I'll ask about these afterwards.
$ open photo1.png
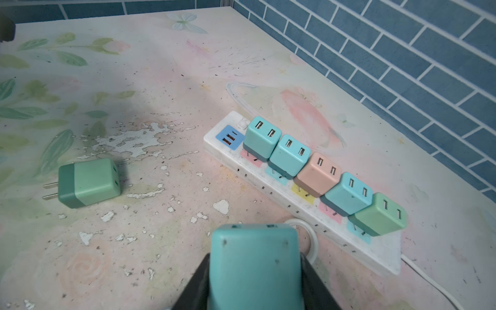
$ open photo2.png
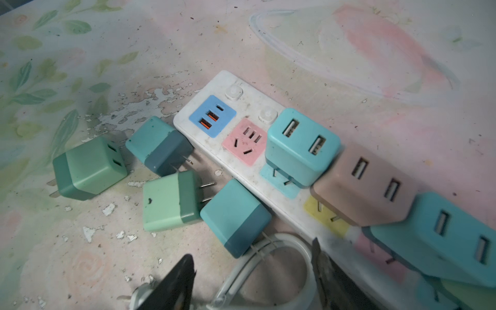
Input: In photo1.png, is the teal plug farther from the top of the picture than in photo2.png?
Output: no
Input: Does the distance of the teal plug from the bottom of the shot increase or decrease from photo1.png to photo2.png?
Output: decrease
